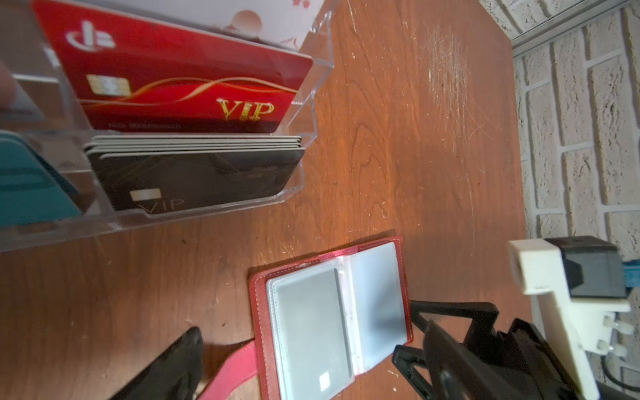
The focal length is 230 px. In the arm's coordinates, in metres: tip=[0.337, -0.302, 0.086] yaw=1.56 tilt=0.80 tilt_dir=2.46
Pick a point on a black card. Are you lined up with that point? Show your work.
Black card: at (161, 182)
Where the gripper would land if lowered straight down: (255, 301)
Offset right in the picture ~ -0.057 m
Offset up in the picture ~ 0.062 m
Picture right, in the arm's axes = (cos(yaw), sin(yaw)) = (cos(1.56), sin(1.56)) = (0.011, 1.000)
Picture up, in the arm's axes = (-sin(yaw), cos(yaw)) = (-1.000, 0.011)
Move = offset right * picture right + offset up * picture up = -0.057 * (0.011, 1.000) + 0.062 * (-1.000, 0.011) = (-0.063, -0.056) m
Goal = tip + move = (0.337, -0.302) + (-0.063, -0.056) = (0.274, -0.358) m
Length of the move = sqrt((-0.063)**2 + (-0.056)**2) = 0.084 m
Lined up (within 0.02 m)? 0.084 >= 0.02, so no
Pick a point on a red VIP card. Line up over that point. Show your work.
Red VIP card: at (156, 77)
Where the gripper would land if lowered straight down: (255, 301)
Offset right in the picture ~ -0.060 m
Offset up in the picture ~ 0.094 m
Picture right, in the arm's axes = (cos(yaw), sin(yaw)) = (cos(1.56), sin(1.56)) = (0.011, 1.000)
Picture up, in the arm's axes = (-sin(yaw), cos(yaw)) = (-1.000, 0.011)
Move = offset right * picture right + offset up * picture up = -0.060 * (0.011, 1.000) + 0.094 * (-1.000, 0.011) = (-0.095, -0.059) m
Goal = tip + move = (0.337, -0.302) + (-0.095, -0.059) = (0.242, -0.361) m
Length of the move = sqrt((-0.095)**2 + (-0.059)**2) = 0.112 m
Already lined up (within 0.02 m)? 0.112 >= 0.02, so no
